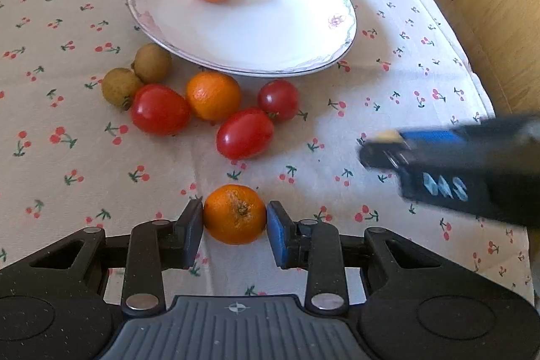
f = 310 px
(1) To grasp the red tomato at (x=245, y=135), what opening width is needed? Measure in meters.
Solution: 0.035
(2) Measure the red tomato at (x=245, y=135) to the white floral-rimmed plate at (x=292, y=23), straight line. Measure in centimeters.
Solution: 12.6
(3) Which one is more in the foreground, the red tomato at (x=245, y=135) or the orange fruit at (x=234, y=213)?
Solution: orange fruit
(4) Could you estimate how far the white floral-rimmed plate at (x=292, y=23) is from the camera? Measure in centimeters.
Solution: 25.2
